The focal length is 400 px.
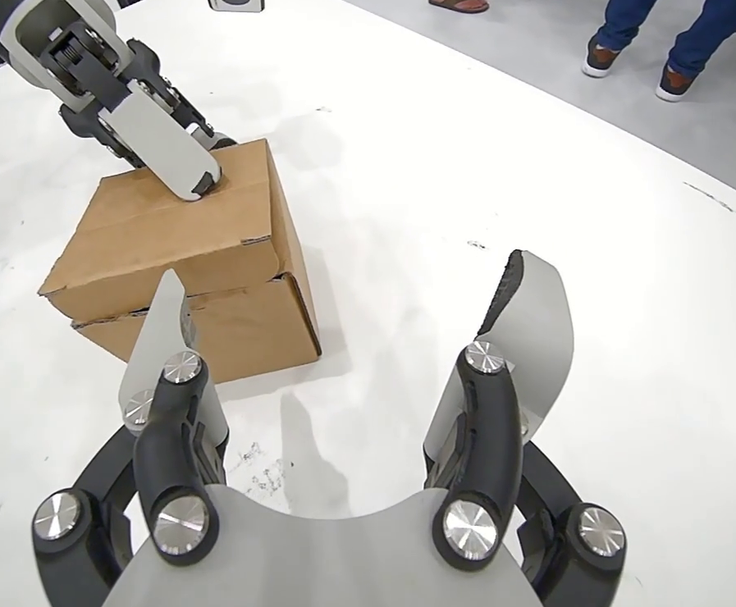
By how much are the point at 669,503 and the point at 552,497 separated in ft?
0.428

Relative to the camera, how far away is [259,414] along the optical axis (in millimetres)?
200

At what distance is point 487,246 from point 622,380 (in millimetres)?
95

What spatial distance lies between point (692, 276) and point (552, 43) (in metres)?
1.625

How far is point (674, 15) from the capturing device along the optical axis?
1460mm

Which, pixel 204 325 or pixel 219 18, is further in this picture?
pixel 219 18

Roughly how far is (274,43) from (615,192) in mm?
339

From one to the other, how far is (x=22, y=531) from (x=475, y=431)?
0.741 ft

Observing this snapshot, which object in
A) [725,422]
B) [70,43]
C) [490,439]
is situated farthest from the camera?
[725,422]

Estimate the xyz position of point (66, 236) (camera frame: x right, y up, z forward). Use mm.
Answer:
(-217, 46, 267)

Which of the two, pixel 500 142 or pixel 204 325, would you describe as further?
pixel 500 142

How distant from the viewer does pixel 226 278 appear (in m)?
0.147

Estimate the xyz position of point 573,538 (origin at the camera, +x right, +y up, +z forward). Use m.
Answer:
(0.036, -0.042, 0.074)

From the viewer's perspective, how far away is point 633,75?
129.4 cm

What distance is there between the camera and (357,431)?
193mm

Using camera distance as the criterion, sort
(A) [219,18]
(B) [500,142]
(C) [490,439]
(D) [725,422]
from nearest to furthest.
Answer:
(C) [490,439], (D) [725,422], (B) [500,142], (A) [219,18]

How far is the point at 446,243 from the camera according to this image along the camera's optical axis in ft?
0.784

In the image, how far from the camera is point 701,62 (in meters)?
1.073

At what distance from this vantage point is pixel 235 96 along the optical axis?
331 mm

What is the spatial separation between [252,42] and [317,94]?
0.422ft

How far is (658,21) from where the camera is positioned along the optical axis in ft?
4.742

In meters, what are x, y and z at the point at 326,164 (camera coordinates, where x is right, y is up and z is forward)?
(-0.033, 0.099, 0.280)

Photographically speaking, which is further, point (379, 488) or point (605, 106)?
point (605, 106)
